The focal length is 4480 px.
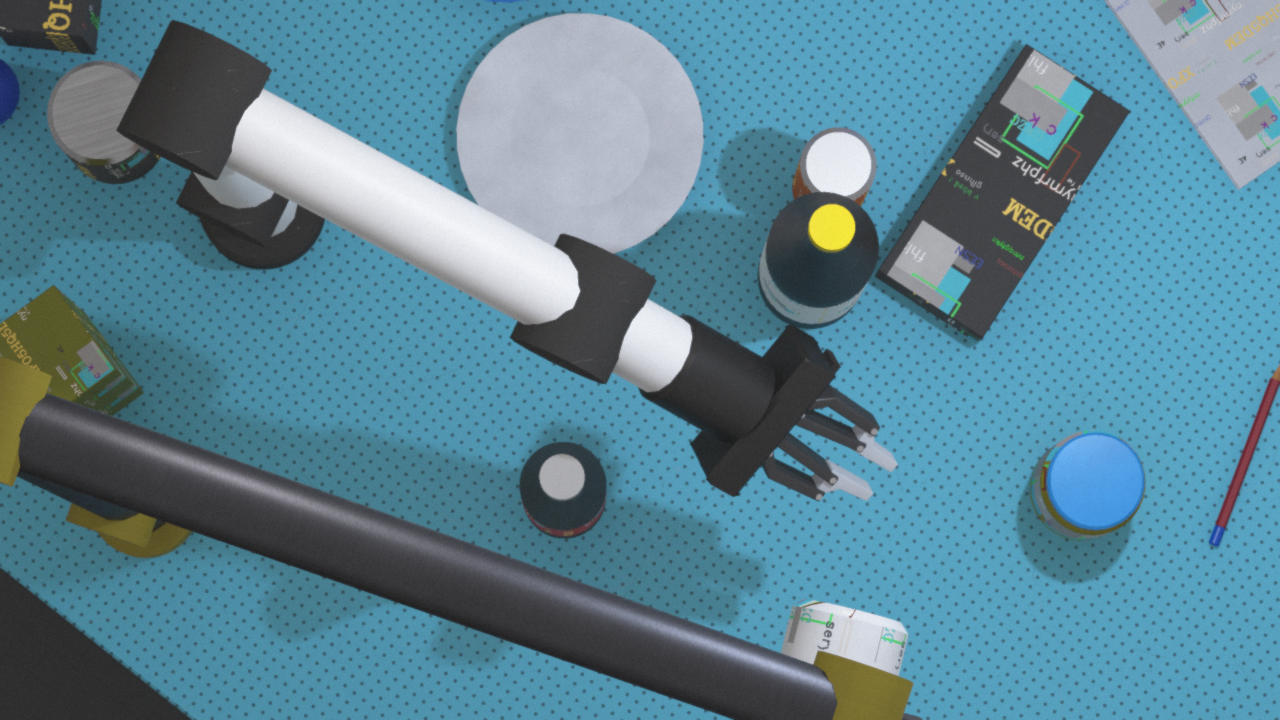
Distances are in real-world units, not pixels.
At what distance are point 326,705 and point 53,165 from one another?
43.6 centimetres

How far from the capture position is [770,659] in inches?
99.90

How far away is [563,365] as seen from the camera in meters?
2.89

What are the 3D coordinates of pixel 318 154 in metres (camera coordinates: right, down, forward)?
(-0.196, -0.125, 2.739)

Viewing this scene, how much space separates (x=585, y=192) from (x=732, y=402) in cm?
37.0

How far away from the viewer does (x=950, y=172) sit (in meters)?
3.20

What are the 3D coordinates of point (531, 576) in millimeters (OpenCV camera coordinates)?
(-60, 120, 2488)

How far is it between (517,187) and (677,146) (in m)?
0.12

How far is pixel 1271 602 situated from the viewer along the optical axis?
10.543 feet

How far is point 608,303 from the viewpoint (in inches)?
112.04

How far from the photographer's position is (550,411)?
126.79 inches

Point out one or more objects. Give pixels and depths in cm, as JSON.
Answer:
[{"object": "box", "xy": [68, 353], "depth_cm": 302.6}, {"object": "jar", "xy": [1087, 485], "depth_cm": 311.4}]

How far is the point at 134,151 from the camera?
10.259 ft

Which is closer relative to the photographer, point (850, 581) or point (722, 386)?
point (722, 386)

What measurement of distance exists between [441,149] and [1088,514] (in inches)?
21.17

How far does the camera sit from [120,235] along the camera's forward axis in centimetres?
322.9
